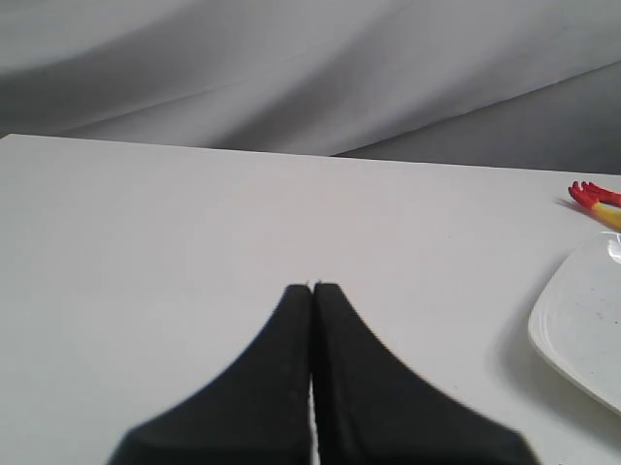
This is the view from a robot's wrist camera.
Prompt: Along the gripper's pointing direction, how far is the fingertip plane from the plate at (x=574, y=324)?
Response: approximately 0.230 m

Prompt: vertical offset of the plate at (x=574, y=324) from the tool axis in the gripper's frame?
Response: 0.149 m down

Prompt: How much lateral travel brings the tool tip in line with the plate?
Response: 0.212 m to the right

